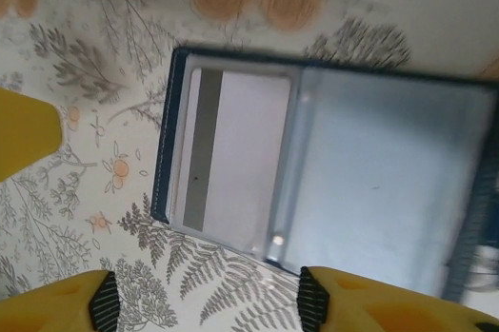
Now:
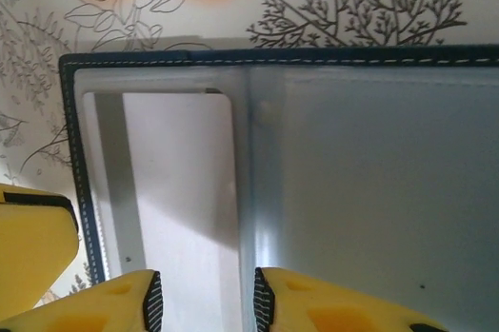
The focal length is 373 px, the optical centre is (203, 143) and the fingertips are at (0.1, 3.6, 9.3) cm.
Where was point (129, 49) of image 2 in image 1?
[225, 50]
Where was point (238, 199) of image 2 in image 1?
[282, 139]
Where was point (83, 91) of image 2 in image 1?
[193, 67]
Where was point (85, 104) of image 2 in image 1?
[192, 75]
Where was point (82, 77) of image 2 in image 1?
[192, 59]
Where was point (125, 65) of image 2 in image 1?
[225, 56]
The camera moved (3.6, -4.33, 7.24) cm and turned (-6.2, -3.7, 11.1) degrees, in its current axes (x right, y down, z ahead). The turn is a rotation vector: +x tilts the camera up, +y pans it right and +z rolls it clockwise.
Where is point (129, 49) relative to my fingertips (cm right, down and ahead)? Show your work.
In image 1: (225, 50)
Lens distortion: small
Corrected for the turn = (225, 50) rotated by (6.2, 3.7, -11.1) degrees = (227, 0)
Shift in x = 227 − 129 = 98 px
Pixels from centre = 227 − 203 = 24 px
Depth = (focal length × move right − pixels from centre × move ahead) / shift = (373 × 3.6 − 24 × 7.24) / 98 = (1342.8 − 173.76) / 98 = 1169.04 / 98 = 11.9 cm
Right of the camera = (x − centre x) × depth / focal length = (129 − 203) × 11.9 / 373 = -2.4 cm
Down from the camera = (y − centre y) × depth / focal length = (49 − 143) × 11.9 / 373 = -3.0 cm
From the fingertips = (right, down, depth) − fingertips = (-2.4, -3.0, 11.9) − (0.1, 3.6, 9.3) = (-2.5, -6.6, 2.6) cm
Between the fingers? no
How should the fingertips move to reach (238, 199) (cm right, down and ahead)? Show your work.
In image 1: (282, 139)
Lens distortion: small
Corrected for the turn = (282, 139) rotated by (6.2, 3.7, -11.1) degrees = (302, 80)
Shift in y = 80 − 199 = -119 px
Pixels from centre = 80 − 143 = -63 px
Depth = (focal length × move down − pixels from centre × move ahead) / shift = (373 × (-4.33) − (-63) × 7.24) / (-119) = (-1615.09 − (-456.12)) / (-119) = -1158.97 / (-119) = 9.7 cm
Right of the camera = (x − centre x) × depth / focal length = (238 − 203) × 9.7 / 373 = 0.9 cm
Down from the camera = (y − centre y) × depth / focal length = (199 − 143) × 9.7 / 373 = 1.5 cm
From the fingertips = (right, down, depth) − fingertips = (0.9, 1.5, 9.7) − (0.1, 3.6, 9.3) = (0.8, -2.1, 0.4) cm
Between the fingers? maybe
